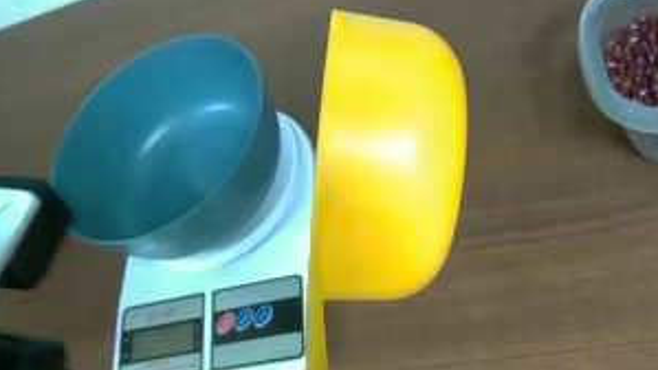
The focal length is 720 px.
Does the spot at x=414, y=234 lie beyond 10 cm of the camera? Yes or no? Yes.
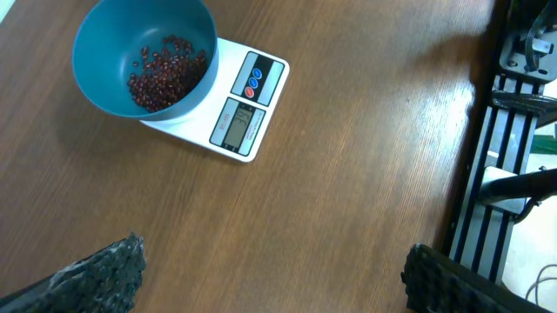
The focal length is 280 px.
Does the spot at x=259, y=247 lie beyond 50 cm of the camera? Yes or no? No.
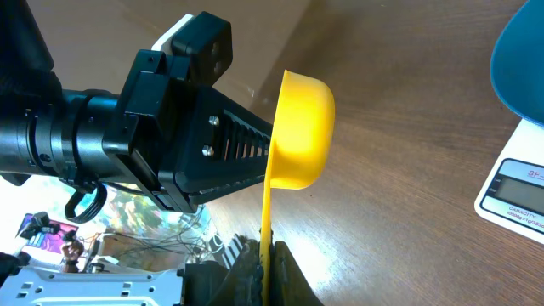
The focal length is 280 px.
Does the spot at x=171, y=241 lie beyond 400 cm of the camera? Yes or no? No.
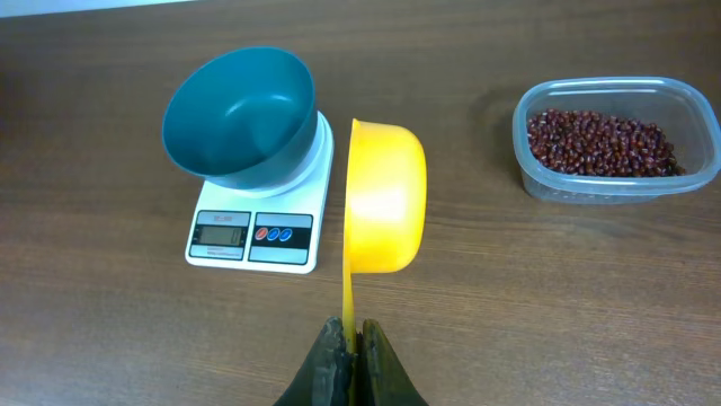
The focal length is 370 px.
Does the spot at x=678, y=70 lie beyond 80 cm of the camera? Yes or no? No.
